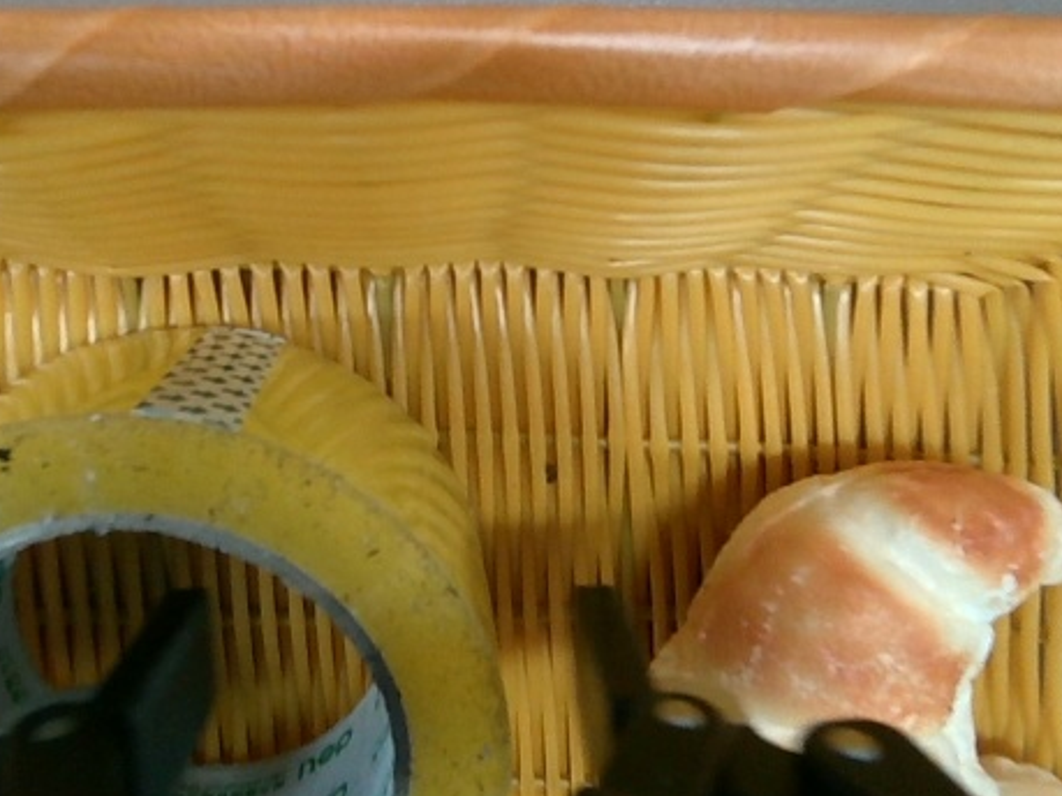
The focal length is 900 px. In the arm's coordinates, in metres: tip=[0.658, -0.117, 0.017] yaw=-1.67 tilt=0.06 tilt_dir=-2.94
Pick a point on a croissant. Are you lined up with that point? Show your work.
Croissant: at (864, 581)
Where the gripper would land: (392, 621)
Error right in the picture: about 0.077 m
Error up in the picture: about 0.017 m
Picture right, in the arm's axes = (cos(yaw), sin(yaw)) = (cos(-1.67), sin(-1.67)) = (-0.099, -0.995)
Picture up, in the arm's axes = (-sin(yaw), cos(yaw)) = (0.995, -0.099)
Move = error right * picture right + error up * picture up = 0.077 * (-0.099, -0.995) + 0.017 * (0.995, -0.099) = (0.009, -0.078) m
Goal = tip + move = (0.658, -0.117) + (0.009, -0.078) = (0.667, -0.195) m
Distance to move = sqrt(0.009^2 + (-0.078)^2) = 0.079 m
Lined up (within 0.02 m)? 0.079 >= 0.02, so no
